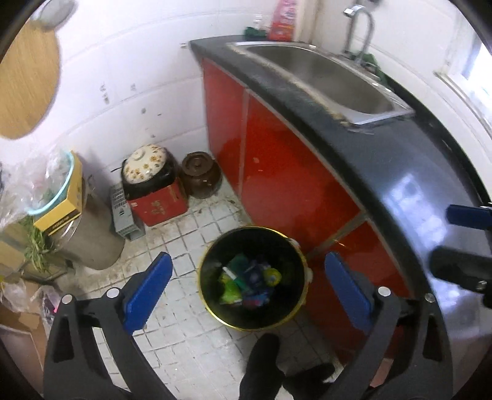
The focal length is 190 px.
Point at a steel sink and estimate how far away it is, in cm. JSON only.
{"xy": [311, 74], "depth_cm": 56.7}
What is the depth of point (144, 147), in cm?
74.9
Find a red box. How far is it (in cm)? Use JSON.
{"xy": [160, 206], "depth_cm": 82.8}
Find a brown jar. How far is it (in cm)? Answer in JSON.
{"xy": [200, 178], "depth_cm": 88.8}
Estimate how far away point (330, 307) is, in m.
0.469
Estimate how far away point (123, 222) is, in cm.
76.7
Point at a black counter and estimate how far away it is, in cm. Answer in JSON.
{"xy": [400, 160], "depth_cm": 22.2}
